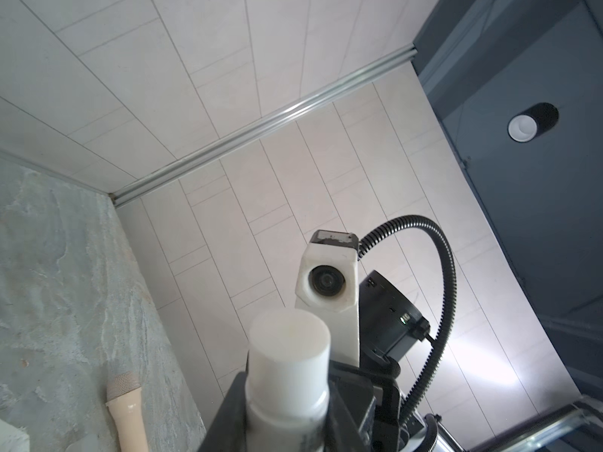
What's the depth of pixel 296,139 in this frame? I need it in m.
0.766
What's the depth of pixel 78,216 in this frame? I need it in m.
0.478
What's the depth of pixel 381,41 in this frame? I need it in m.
0.692
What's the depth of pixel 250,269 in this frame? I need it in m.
0.709
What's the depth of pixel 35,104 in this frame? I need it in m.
0.365
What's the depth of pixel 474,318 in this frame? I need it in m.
0.752
